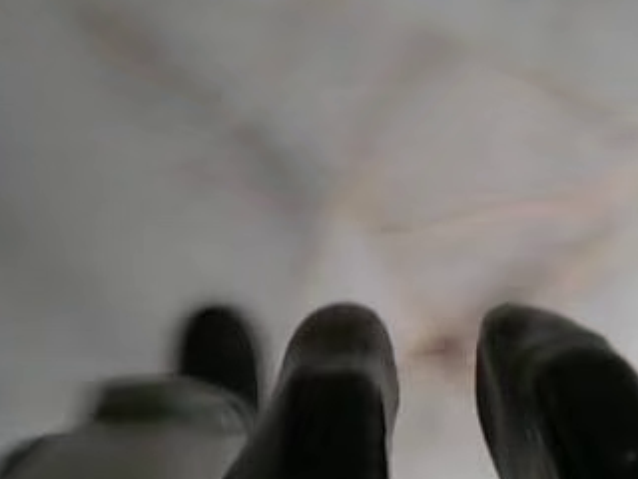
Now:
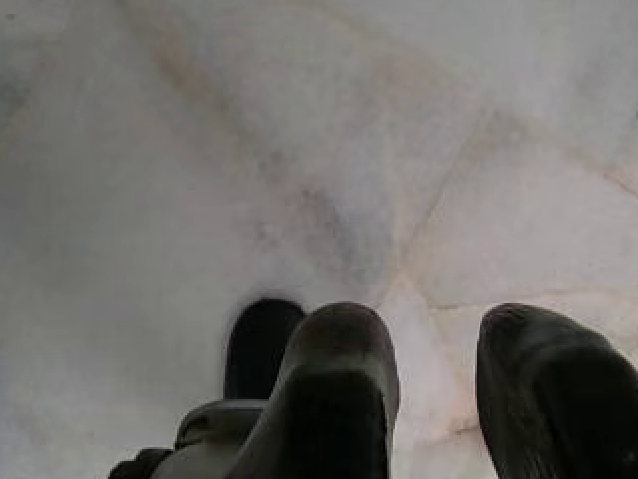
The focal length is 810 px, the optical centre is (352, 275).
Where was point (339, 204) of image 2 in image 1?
[275, 137]
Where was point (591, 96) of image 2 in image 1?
[515, 6]
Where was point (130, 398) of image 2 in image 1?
[85, 352]
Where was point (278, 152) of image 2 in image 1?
[208, 92]
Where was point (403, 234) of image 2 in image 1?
[342, 160]
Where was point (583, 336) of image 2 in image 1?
on the gripper
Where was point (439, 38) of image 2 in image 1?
out of view
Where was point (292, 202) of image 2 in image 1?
[227, 140]
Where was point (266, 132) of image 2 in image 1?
[194, 73]
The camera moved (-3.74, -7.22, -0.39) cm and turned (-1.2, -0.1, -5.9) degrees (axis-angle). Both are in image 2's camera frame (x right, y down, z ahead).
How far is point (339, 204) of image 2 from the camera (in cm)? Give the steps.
Same point in image 1: (275, 137)
Lens distortion: small
Corrected for the turn = (275, 137) rotated by (1.2, 0.1, 5.9) degrees = (292, 112)
Shift in y = 112 - 204 = -92 px
Pixels from centre = 112 - 275 = -163 px
Depth = (focal length * move down - pixels from centre * move ahead) / shift = (810 * (-7.22) - (-163) * (-0.39)) / (-92) = (-5848.2 - 63.57) / (-92) = -5911.77 / (-92) = 64.3 cm
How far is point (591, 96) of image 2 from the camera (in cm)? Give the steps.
Same point in image 1: (515, 6)
Lens distortion: small
Corrected for the turn = (515, 6) rotated by (1.2, 0.1, 5.9) degrees = (545, 5)
Shift in y = 5 - 96 = -91 px
Pixels from centre = 5 - 275 = -270 px
Depth = (focal length * move down - pixels from centre * move ahead) / shift = (810 * (-7.22) - (-270) * (-0.39)) / (-91) = (-5848.2 - 105.3) / (-91) = -5953.5 / (-91) = 65.4 cm
